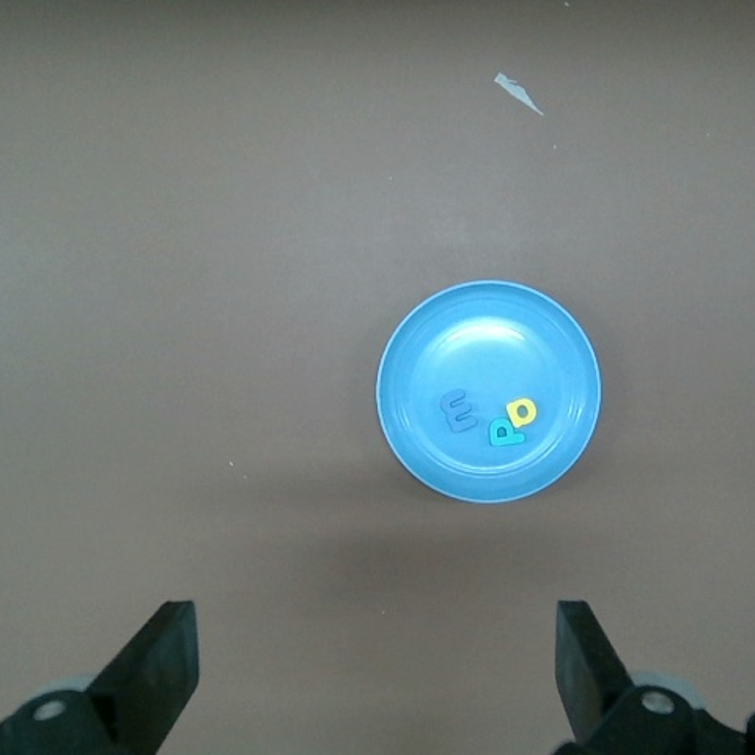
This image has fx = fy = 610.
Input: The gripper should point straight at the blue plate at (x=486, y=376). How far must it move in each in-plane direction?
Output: right by 2.9 in / up by 1.4 in
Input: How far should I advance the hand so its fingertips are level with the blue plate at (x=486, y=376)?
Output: 15.5 in
